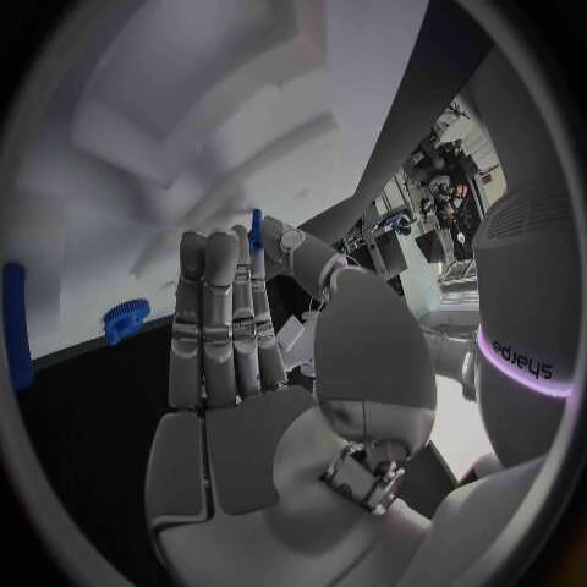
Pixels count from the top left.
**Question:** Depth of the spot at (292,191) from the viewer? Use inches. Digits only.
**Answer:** 5.3

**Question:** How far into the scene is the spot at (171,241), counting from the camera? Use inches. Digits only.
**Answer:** 4.1

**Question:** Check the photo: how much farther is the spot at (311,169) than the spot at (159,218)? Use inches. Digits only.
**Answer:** 1.5

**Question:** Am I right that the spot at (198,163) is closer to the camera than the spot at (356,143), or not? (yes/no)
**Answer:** yes

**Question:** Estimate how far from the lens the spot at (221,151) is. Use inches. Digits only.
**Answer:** 2.6

